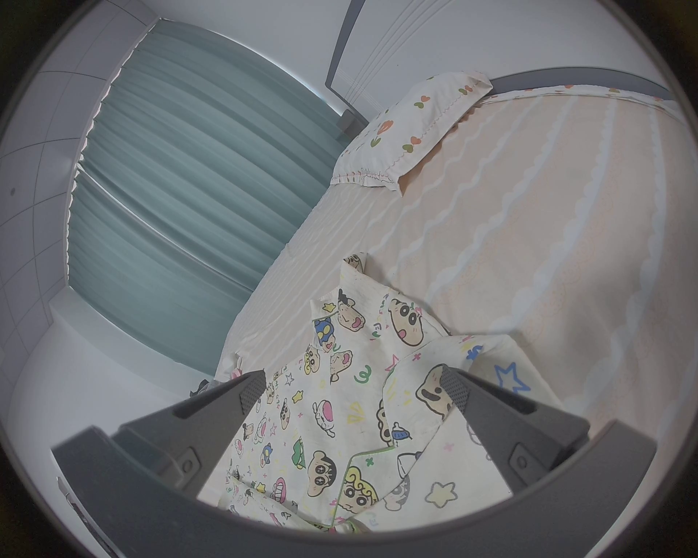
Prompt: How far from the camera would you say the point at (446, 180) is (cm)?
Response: 25.9 cm.

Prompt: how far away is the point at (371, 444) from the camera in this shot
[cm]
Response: 14.0 cm.

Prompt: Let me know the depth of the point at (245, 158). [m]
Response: 1.150 m.

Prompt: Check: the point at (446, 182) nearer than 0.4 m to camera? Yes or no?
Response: Yes.

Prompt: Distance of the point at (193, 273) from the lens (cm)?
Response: 141.5 cm.

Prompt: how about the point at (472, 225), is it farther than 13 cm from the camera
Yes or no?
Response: Yes.

